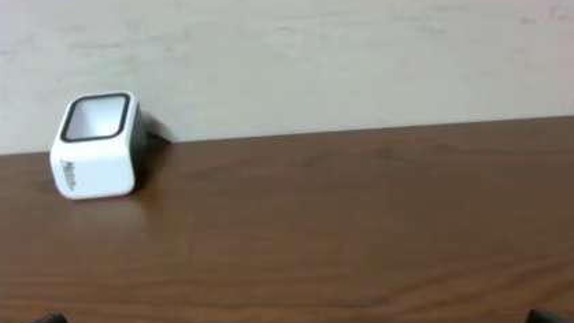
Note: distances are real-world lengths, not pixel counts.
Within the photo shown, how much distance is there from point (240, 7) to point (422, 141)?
0.933 ft

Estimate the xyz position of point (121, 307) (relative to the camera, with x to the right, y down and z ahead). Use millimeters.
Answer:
(-132, 116, 347)

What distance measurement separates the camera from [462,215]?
424mm

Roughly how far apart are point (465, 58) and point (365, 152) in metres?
0.184

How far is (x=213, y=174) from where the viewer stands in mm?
541

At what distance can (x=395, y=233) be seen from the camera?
0.407 m

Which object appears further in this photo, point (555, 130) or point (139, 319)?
point (555, 130)

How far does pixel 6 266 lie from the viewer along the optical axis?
40.8cm

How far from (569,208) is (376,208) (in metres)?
0.184

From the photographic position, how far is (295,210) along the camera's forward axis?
0.454 m

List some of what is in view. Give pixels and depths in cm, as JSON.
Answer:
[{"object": "pale wall", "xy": [406, 17], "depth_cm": 56.3}]

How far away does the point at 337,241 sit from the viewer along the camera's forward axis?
403mm

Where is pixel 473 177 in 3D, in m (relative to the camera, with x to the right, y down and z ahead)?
(0.206, 0.018, 0.487)

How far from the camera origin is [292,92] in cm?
60.7

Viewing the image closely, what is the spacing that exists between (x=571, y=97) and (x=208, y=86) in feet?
1.626

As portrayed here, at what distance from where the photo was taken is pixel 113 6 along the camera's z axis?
0.560 meters

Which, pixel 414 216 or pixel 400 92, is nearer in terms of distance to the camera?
pixel 414 216

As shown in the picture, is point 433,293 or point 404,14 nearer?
point 433,293
